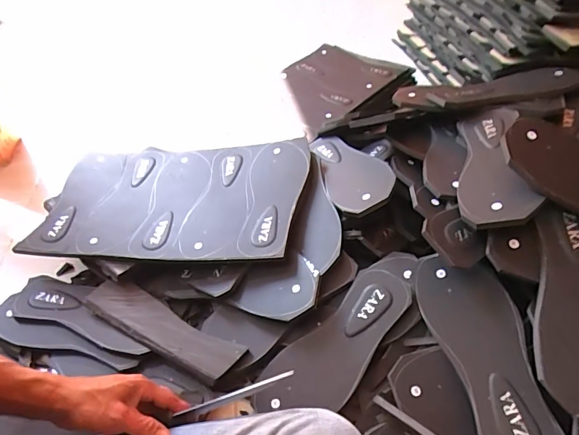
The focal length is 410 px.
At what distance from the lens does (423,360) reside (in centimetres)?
50.2

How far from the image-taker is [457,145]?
0.639 meters

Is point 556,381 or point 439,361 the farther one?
point 439,361

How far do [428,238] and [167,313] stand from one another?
372 mm

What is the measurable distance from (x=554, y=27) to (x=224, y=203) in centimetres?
69.1

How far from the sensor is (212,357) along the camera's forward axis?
0.536 metres

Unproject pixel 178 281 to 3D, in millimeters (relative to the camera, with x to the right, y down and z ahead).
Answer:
(-174, 99, 632)

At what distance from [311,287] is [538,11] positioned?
72.2 centimetres

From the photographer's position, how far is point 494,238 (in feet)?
1.680

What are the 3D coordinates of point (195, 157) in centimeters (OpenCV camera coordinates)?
(-17.3, -11.0, 75.0)

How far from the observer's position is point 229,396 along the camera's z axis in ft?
1.407

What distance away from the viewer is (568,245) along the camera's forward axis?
0.479 meters

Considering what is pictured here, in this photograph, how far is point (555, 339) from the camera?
44.6cm

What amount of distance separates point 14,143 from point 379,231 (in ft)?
2.904

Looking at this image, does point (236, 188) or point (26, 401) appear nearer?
point (26, 401)

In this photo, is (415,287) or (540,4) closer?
(415,287)

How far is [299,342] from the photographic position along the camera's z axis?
0.543m

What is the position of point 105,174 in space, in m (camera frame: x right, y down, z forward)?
(-0.346, -0.081, 0.760)

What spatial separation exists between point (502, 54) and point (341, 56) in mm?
364

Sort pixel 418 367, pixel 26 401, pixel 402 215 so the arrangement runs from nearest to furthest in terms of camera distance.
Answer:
pixel 26 401
pixel 418 367
pixel 402 215

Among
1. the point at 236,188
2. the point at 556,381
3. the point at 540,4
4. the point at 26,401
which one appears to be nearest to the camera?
the point at 26,401

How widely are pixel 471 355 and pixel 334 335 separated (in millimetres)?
164

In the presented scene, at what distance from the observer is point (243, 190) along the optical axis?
2.250 feet
